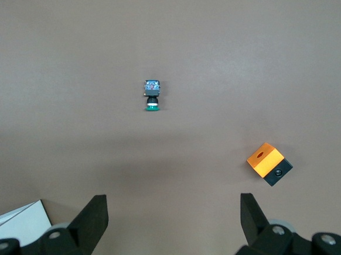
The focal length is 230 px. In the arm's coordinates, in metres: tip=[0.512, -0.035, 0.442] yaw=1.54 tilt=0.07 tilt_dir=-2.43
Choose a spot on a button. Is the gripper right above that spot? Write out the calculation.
Button: pixel (153, 95)
Going straight down, the gripper lands at: (191, 126)
Offset right in the image ≈ -0.095 m
Offset up in the image ≈ 0.085 m
Image right, in the arm's axes = (cos(yaw), sin(yaw)) = (cos(1.54), sin(1.54)) = (0.031, 1.000)
Image up, in the arm's axes = (-sin(yaw), cos(yaw)) = (-1.000, 0.031)
Move = offset right · image right + offset up · image up = -0.095 · (0.031, 1.000) + 0.085 · (-1.000, 0.031) = (-0.088, -0.092) m
Goal = tip + move = (0.512, -0.035) + (-0.088, -0.092) = (0.424, -0.127) m
Length of the move = √((-0.088)² + (-0.092)²) = 0.127 m
Lined up (within 0.02 m)? 0.127 ≥ 0.02, so no
